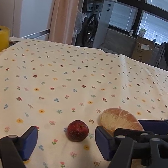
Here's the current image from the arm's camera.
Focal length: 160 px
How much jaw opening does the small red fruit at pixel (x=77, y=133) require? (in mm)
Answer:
Looks like 28 mm.
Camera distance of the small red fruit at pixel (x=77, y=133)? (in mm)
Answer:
The small red fruit at pixel (x=77, y=133) sits about 179 mm away.
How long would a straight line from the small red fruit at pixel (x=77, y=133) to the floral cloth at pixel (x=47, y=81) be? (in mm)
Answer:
Close to 126 mm.
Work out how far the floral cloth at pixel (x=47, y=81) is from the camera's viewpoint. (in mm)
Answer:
The camera is 277 mm from the floral cloth at pixel (x=47, y=81).
